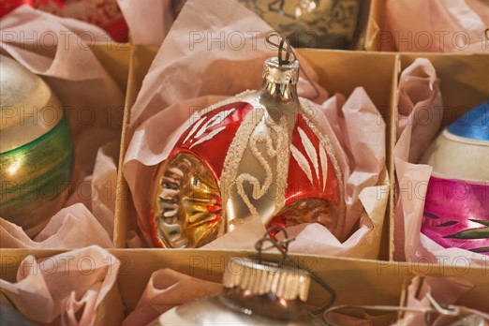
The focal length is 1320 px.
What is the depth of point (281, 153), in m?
0.36
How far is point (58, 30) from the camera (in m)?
0.42
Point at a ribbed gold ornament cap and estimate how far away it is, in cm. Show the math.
Pixel: (267, 279)
Edges: (226, 271), (309, 287)
Apparent span = √((309 − 226)² + (287 − 271)²) = 85 px
Physical span ≈ 2.1 cm
Distance = focal length × physical span / apparent span = 1320 × 2.1 / 85 = 32.6 cm
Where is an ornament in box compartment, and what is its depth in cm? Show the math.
Pixel: (249, 167)
Edges: (150, 221), (318, 125)
Apparent span = √((318 − 150)² + (221 − 125)²) = 193 px
Physical span ≈ 5.4 cm
Distance = focal length × physical span / apparent span = 1320 × 5.4 / 193 = 36.9 cm
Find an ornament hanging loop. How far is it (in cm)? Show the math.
Pixel: (290, 260)
Edges: (265, 232), (333, 303)
Apparent span = √((333 − 265)² + (303 − 232)²) = 98 px
Physical span ≈ 2.5 cm
Distance = focal length × physical span / apparent span = 1320 × 2.5 / 98 = 33.7 cm
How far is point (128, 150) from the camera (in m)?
0.39
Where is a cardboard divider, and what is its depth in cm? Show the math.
Pixel: (121, 187)
Edges: (117, 247), (140, 47)
Apparent span = √((140 − 117)² + (247 − 47)²) = 201 px
Physical span ≈ 6.0 cm
Distance = focal length × physical span / apparent span = 1320 × 6.0 / 201 = 39.4 cm
